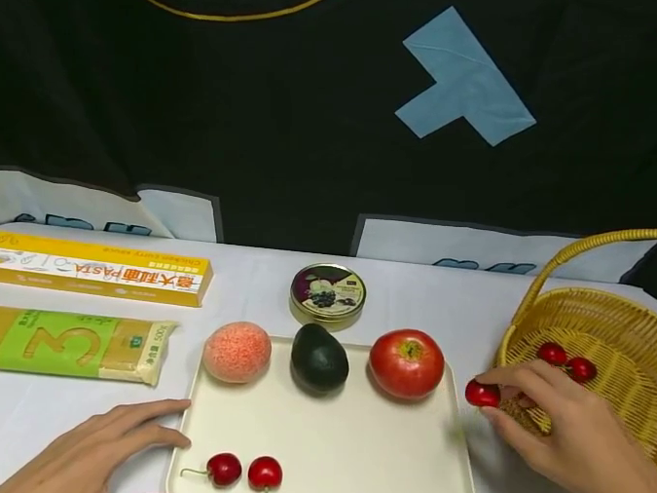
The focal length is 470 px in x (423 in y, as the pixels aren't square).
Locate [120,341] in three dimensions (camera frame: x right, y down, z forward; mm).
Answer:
(-235, 120, 527)

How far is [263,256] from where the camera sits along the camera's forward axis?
70.7 centimetres

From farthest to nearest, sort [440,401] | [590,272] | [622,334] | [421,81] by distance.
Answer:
[590,272] > [622,334] > [440,401] > [421,81]

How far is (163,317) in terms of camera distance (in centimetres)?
57.0

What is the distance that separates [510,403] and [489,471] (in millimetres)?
91

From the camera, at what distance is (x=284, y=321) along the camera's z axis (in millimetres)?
603

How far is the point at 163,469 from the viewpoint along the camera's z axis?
0.457 metres

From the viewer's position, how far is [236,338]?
494 millimetres

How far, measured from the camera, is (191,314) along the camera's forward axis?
0.590 meters

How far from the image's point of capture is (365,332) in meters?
0.629

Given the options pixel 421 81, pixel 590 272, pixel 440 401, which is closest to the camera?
pixel 421 81

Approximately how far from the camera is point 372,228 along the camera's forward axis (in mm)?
661

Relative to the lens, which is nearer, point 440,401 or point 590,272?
point 440,401

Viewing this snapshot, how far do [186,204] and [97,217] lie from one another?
130mm

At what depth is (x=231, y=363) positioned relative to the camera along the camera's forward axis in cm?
48.8

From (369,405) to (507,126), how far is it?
37.1 cm

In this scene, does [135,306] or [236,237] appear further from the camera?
[236,237]

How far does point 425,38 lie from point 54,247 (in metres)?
0.517

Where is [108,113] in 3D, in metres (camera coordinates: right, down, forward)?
(-0.231, -0.156, 0.491)

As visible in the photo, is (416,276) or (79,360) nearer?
(79,360)

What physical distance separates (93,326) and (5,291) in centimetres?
12.8

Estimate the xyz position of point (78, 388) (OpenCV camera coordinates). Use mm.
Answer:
(-266, 168, 493)

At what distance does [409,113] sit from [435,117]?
28 mm
